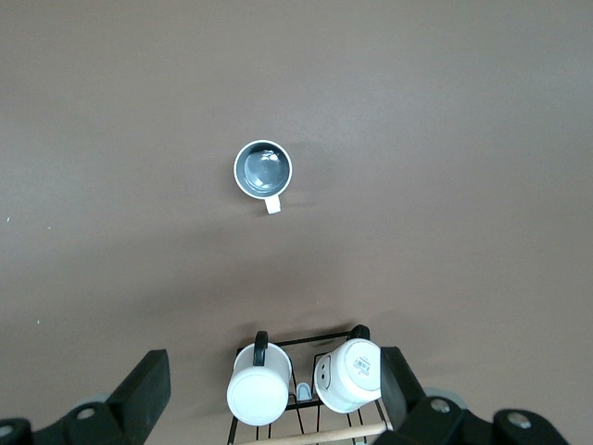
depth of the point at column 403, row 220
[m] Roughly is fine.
0.62m

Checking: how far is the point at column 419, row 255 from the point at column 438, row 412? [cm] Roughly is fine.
55cm

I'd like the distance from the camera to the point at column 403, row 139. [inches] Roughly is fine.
23in

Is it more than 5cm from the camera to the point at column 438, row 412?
yes

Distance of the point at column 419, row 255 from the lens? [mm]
627mm

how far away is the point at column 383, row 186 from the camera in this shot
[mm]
608mm

